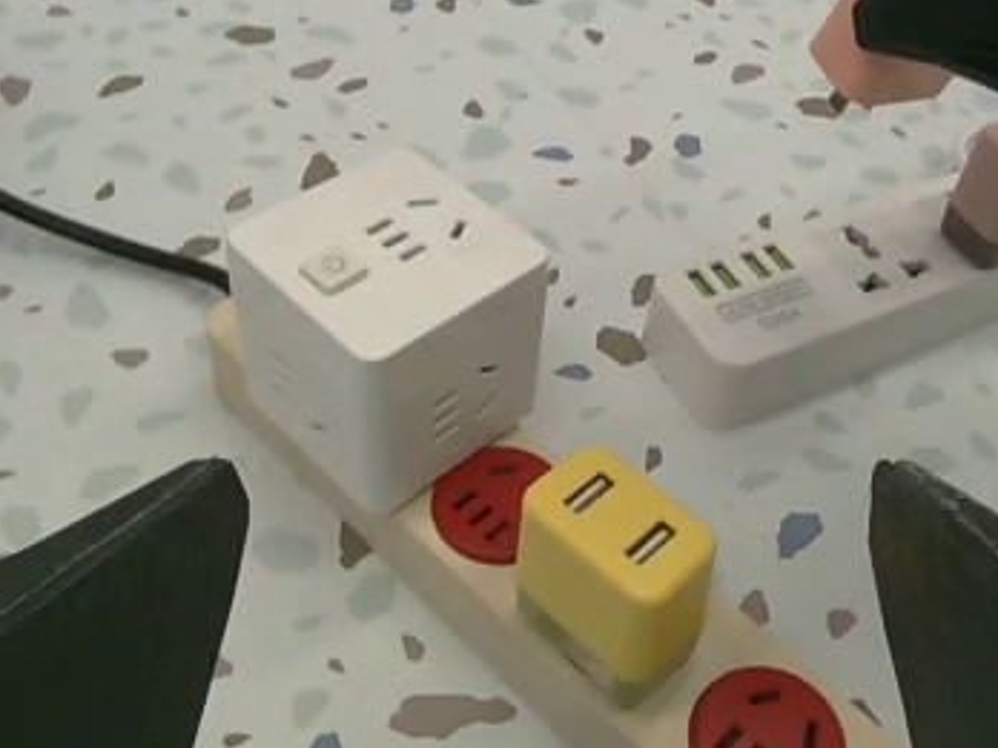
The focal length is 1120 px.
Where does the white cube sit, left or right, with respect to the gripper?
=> left
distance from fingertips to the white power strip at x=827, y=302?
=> 22.9 centimeters
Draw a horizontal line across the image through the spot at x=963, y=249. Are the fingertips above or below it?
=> below
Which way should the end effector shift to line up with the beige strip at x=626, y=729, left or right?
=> right
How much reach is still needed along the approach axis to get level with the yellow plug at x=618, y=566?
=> 3.2 centimeters
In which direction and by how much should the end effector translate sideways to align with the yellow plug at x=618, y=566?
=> right by 0.9 centimeters
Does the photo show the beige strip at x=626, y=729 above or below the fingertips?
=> below
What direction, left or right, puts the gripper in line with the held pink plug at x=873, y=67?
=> right
